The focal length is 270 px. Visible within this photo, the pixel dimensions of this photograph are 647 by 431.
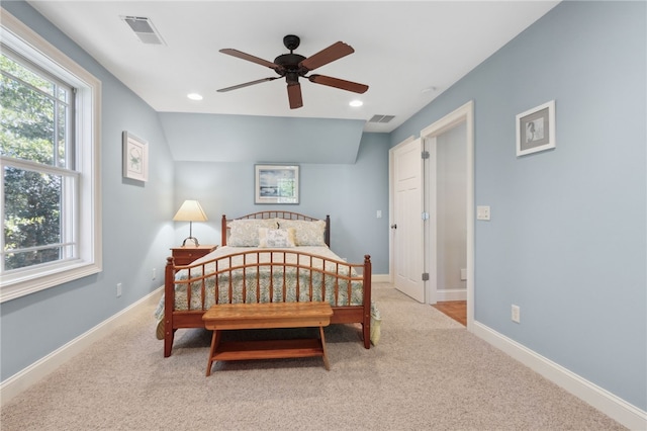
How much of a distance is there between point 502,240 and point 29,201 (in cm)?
368

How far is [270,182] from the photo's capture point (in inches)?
176

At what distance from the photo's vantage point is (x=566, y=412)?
5.17 feet

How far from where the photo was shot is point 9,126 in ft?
6.03

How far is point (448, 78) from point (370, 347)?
270 centimetres

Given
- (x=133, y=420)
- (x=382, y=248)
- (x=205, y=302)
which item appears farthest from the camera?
(x=382, y=248)

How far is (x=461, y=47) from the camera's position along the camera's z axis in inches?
89.1

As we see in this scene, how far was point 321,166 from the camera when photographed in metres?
4.58

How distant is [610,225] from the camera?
1.55 meters

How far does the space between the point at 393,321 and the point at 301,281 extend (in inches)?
49.7

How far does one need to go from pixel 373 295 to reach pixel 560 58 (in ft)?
10.3

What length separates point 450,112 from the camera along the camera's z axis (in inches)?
117

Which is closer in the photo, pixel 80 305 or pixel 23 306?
pixel 23 306

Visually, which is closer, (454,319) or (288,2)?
(288,2)

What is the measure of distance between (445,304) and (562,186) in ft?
7.37

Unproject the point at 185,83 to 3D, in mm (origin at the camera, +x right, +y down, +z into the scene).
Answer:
(-1456, -1392, 2893)

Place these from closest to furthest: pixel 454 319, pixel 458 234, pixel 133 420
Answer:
pixel 133 420, pixel 454 319, pixel 458 234

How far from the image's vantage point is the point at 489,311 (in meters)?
2.45

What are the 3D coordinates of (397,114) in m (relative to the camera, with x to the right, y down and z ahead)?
(1.04, -1.40, 3.82)

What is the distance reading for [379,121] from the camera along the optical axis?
4.12m

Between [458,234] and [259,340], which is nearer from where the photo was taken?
[259,340]

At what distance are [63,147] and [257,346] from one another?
2313mm

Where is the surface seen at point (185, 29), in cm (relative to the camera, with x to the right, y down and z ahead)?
(-103, -138, 204)
